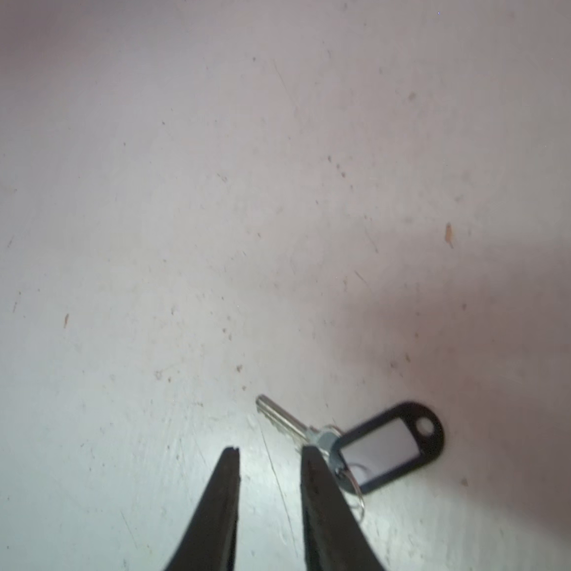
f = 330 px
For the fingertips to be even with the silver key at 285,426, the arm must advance 49 mm.
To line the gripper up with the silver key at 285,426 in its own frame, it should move 7 mm to the right and 42 mm down.
